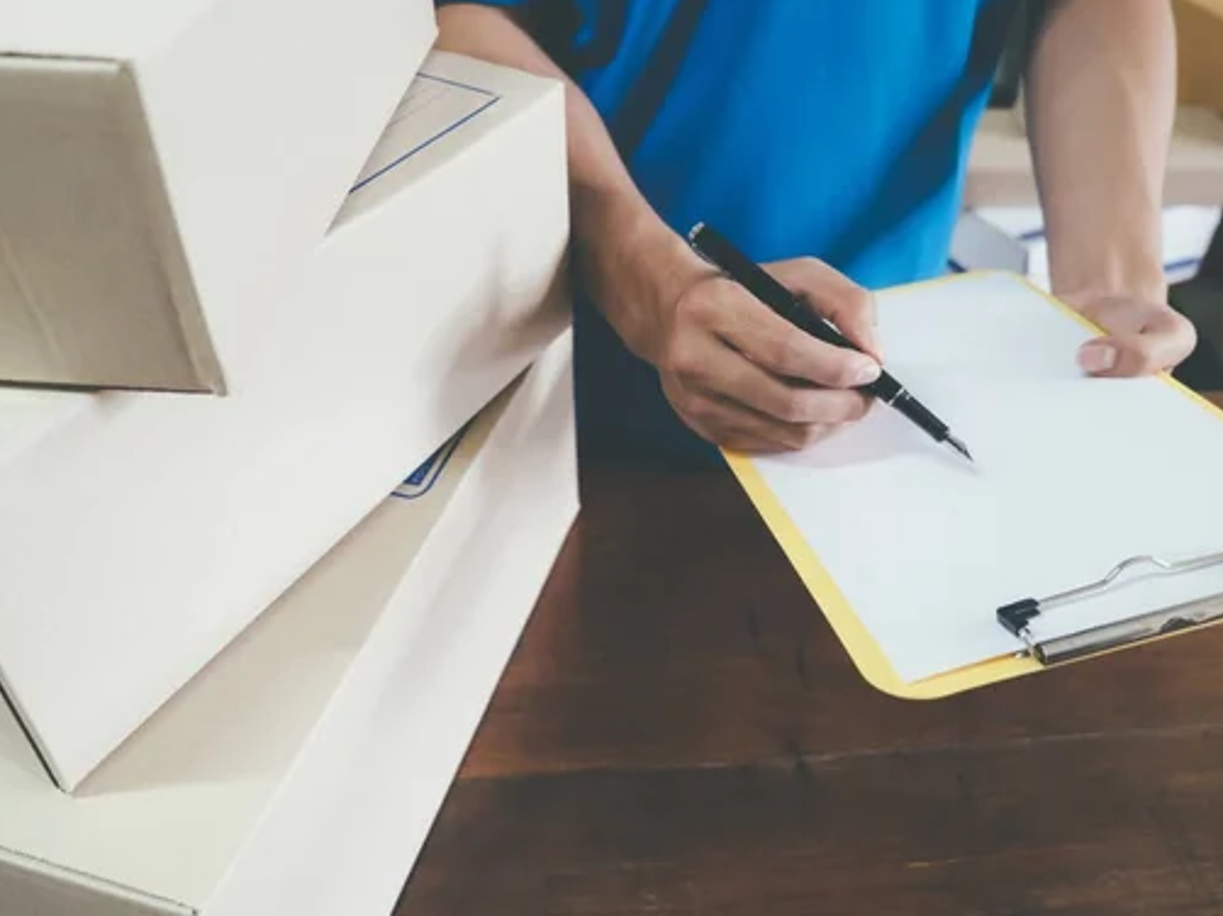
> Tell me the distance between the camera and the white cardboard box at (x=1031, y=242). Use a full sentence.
The photo places the white cardboard box at (x=1031, y=242) at a depth of 131.1 cm.
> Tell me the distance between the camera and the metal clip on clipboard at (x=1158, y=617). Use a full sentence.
The photo places the metal clip on clipboard at (x=1158, y=617) at a depth of 62.6 cm.
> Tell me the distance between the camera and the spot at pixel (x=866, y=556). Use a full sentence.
The photo places the spot at pixel (x=866, y=556) at a depth of 66.4 cm.
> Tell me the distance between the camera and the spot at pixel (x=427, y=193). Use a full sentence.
The photo places the spot at pixel (x=427, y=193) at a depth of 62.8 cm.
